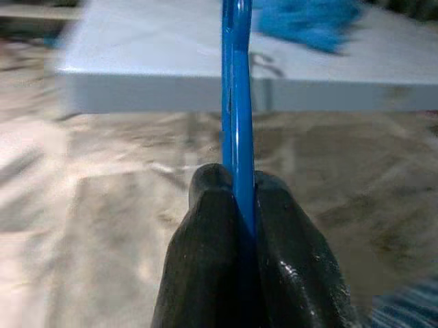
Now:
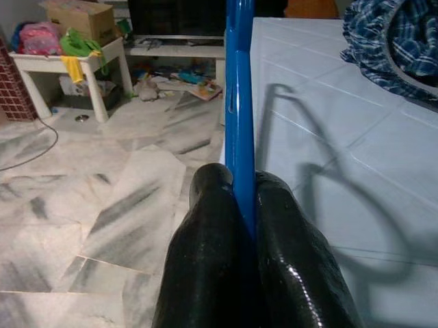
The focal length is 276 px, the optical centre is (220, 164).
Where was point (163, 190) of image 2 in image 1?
[45, 156]
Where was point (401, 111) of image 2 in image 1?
[207, 25]
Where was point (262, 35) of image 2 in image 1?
out of view
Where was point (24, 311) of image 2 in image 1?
out of view
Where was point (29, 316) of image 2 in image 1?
out of view
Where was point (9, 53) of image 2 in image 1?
out of view
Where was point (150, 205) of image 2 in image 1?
[32, 172]
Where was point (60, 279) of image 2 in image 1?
out of view
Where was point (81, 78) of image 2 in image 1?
out of view
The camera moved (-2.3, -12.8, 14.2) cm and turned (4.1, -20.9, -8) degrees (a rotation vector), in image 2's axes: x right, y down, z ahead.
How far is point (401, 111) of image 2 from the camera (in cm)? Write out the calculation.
Same point in image 1: (207, 25)
Lens distortion: small
Corrected for the turn = (207, 25) rotated by (-4.1, 20.9, 8) degrees = (328, 48)
Parallax in x = 328 − 401 = -73 px
Pixels from centre = 328 − 220 = 108 px
Depth = (focal length × move right − pixels from centre × move ahead) / parallax = (276 × (-2.3) − 108 × 14.2) / (-73) = (-634.8 − 1533.6) / (-73) = -2168.4 / (-73) = 29.7 cm
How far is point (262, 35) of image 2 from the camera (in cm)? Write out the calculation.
Same point in image 1: out of view, so can't triangulate
Estimated depth ≈ 57.8 cm
